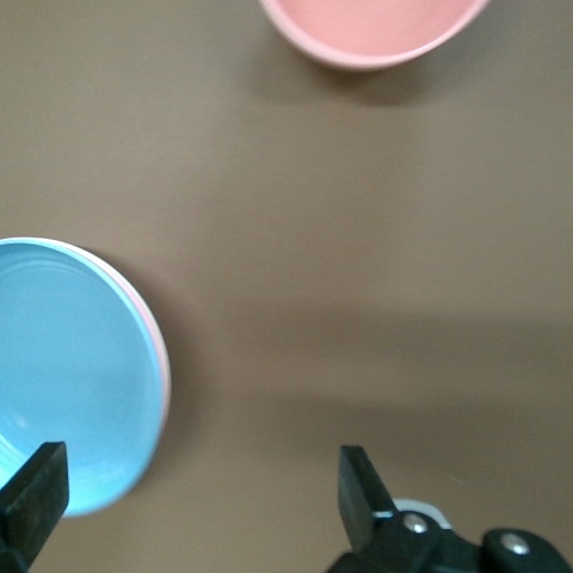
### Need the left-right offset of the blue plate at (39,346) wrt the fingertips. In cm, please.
Roughly 13.1 centimetres left.

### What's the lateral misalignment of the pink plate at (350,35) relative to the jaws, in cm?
I'd say 8.2 centimetres right.

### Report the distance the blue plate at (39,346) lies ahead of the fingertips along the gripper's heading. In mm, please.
It's 171 millimetres.

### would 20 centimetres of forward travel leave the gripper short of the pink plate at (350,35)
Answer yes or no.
no

